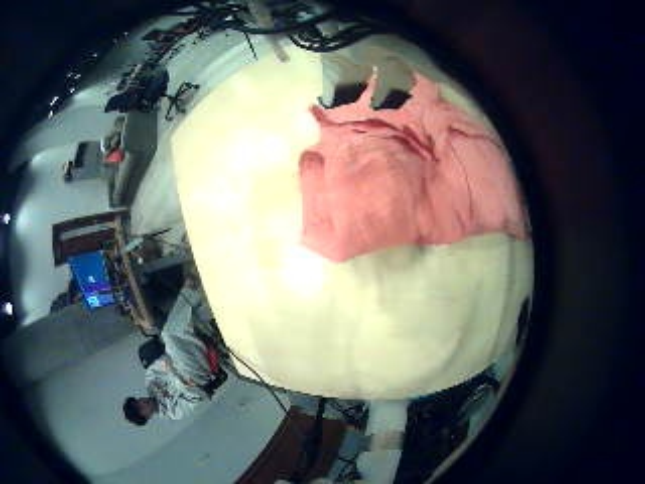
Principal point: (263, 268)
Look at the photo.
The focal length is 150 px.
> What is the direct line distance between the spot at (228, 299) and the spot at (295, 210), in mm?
237
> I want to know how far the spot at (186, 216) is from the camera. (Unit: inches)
13.6
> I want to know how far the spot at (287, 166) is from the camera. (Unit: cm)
19.2
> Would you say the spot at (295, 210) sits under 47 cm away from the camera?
Yes.
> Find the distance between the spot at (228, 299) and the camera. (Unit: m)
0.335
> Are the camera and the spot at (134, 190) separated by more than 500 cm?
No.
